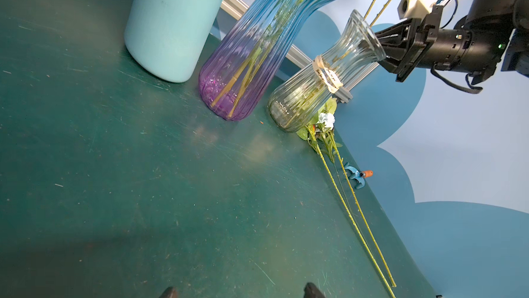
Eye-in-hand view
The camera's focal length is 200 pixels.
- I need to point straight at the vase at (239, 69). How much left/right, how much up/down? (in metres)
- Left by 0.002 m and up by 0.081 m.
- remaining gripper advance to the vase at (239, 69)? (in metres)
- 0.243 m.
